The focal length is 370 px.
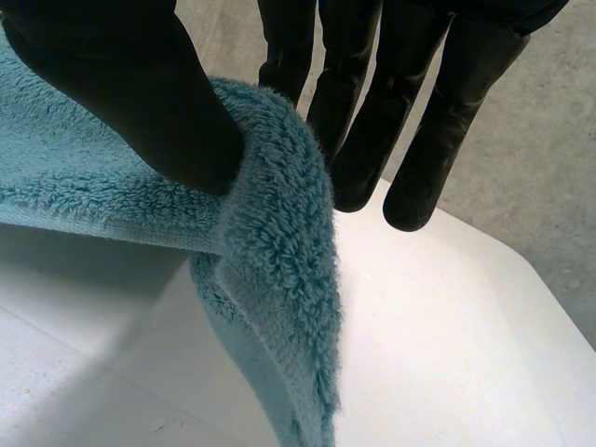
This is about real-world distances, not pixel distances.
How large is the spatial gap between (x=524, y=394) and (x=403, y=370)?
109mm

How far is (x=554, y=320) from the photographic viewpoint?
41.8cm

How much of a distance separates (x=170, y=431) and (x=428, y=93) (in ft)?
1.896

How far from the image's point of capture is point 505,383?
10.17 inches

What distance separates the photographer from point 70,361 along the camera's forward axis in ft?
0.463

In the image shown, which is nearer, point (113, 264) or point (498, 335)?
point (113, 264)

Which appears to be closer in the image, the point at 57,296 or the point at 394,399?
the point at 57,296

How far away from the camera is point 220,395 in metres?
0.158

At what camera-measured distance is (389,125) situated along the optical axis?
0.417 feet

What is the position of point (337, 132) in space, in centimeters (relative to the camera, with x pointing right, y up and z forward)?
(1.6, 3.3, 13.8)

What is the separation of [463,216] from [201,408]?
1.931 ft

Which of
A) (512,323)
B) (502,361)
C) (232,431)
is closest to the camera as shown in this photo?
(232,431)

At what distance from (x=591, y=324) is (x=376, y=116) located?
0.749m

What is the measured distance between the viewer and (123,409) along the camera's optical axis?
13.5 centimetres

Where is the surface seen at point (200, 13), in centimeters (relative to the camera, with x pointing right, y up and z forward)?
(-15.8, 34.9, 61.3)

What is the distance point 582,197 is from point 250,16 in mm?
607

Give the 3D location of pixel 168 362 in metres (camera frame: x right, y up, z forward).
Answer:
(-0.055, -0.062, 0.160)

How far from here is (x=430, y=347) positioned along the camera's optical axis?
25.5 cm

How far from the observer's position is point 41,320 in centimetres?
15.0

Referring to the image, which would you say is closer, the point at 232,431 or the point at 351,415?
the point at 232,431

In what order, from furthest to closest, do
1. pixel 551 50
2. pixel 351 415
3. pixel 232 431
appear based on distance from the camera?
pixel 551 50, pixel 351 415, pixel 232 431

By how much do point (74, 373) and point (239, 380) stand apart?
0.223 ft

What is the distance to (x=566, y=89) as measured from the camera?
1.736ft
